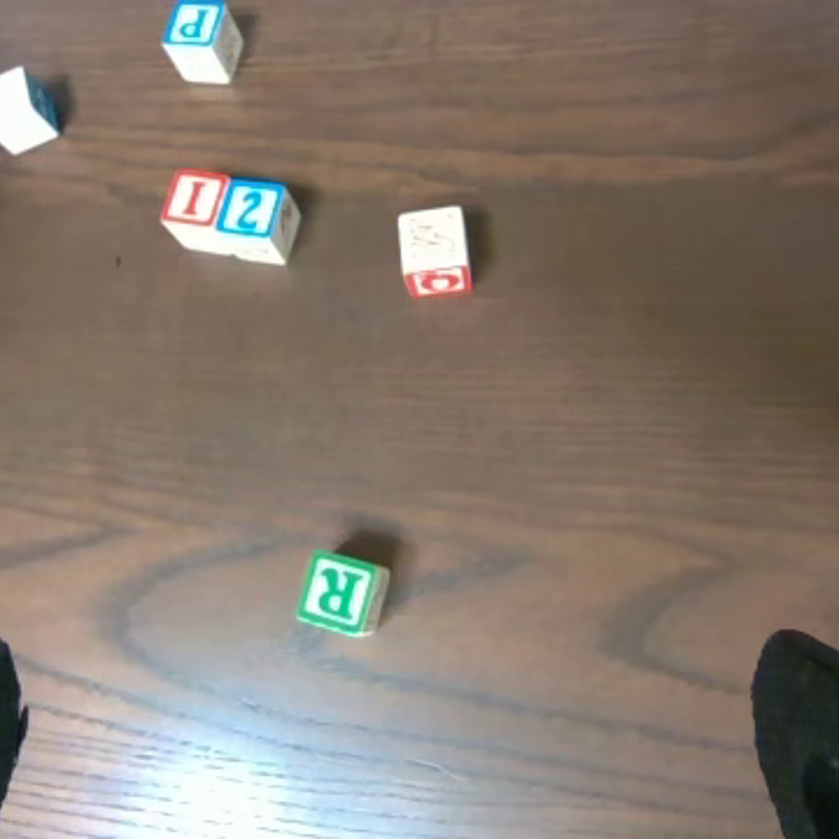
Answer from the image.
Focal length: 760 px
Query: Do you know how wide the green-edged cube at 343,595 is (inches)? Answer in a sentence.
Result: To grasp the green-edged cube at 343,595, the gripper must open about 1.3in.
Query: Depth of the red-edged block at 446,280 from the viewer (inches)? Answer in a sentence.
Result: The camera sees the red-edged block at 446,280 at a depth of 13.8in.
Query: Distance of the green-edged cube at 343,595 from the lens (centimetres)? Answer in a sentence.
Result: The estimated depth of the green-edged cube at 343,595 from the camera is 31.2cm.
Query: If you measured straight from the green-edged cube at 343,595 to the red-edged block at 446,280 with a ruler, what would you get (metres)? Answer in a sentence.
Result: The green-edged cube at 343,595 and the red-edged block at 446,280 sit about 0.149m from each other.
